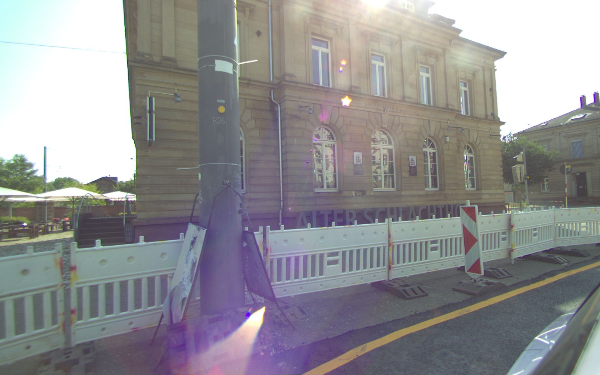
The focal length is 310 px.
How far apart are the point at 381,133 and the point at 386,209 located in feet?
11.9

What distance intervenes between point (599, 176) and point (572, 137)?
5244 millimetres

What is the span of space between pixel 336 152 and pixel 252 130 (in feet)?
12.6

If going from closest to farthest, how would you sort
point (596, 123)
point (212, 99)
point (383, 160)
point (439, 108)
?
point (212, 99) < point (383, 160) < point (439, 108) < point (596, 123)

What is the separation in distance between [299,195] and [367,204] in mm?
3438

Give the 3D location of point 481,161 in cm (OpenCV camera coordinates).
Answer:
(1125, -129, 1885)

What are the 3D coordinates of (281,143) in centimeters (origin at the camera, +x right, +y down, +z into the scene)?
(-58, -156, 1249)

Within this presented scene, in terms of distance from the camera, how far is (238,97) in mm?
3399

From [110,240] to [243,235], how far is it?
4.25 meters

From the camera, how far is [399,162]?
15.1 meters

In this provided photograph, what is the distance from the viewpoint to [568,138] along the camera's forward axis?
128 feet

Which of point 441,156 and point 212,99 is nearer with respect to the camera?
point 212,99

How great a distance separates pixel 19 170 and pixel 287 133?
40.0 meters

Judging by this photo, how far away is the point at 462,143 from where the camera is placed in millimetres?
18019

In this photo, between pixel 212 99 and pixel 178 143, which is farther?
pixel 178 143

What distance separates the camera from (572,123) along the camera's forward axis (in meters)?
38.3

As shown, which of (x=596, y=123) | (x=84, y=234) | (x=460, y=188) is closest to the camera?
(x=84, y=234)

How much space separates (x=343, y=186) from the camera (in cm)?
1338

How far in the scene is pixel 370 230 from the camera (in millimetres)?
12294

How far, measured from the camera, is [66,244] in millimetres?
10617

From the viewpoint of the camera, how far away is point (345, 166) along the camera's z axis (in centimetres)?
1341

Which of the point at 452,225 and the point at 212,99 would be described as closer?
the point at 212,99

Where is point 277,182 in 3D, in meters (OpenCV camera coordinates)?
(-0.74, -0.05, 12.47)
